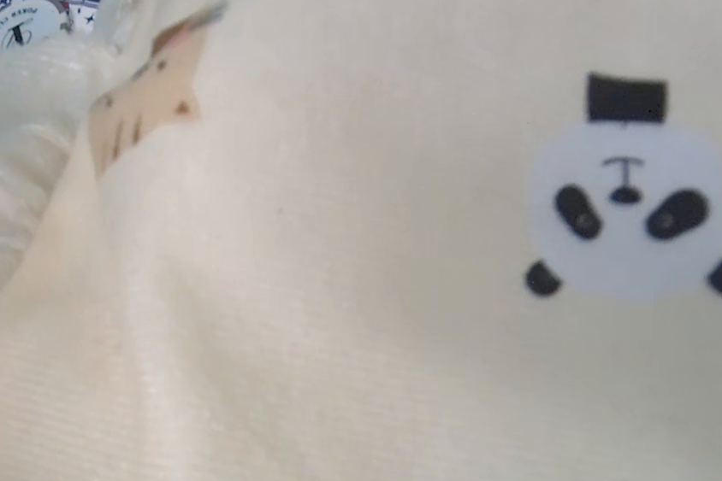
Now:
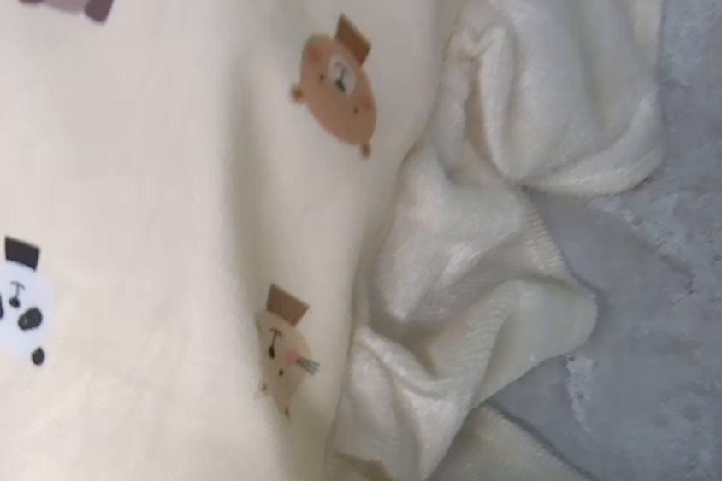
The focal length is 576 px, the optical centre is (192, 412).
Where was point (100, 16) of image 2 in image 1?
moved
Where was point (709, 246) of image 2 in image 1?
out of view
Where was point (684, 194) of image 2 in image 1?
out of view
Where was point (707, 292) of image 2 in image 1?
out of view
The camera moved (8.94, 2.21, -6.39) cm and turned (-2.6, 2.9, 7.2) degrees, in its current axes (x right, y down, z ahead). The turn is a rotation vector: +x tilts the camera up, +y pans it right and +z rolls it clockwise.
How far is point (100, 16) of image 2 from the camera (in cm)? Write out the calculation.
Match in image 1: it moved, so can't triangulate
Estimated depth ≈ 13.4 cm
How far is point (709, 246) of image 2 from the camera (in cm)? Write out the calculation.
Match in image 1: out of view, so can't triangulate
Estimated depth ≈ 19.2 cm
